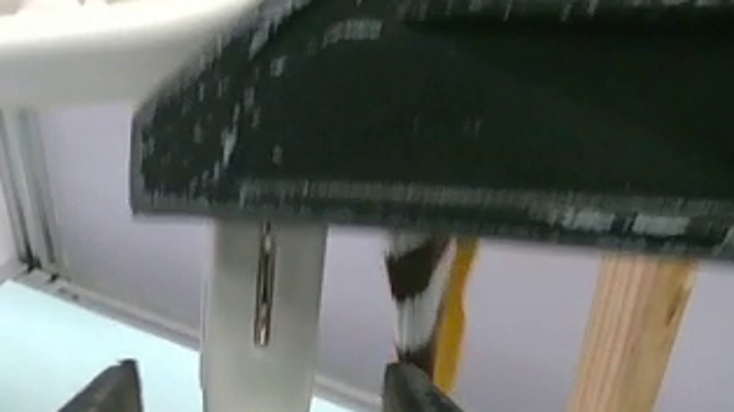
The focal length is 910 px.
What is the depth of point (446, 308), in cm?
18.0
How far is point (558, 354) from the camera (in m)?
0.638
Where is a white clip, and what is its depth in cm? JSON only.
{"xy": [264, 294], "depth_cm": 12.0}
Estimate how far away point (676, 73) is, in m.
0.096
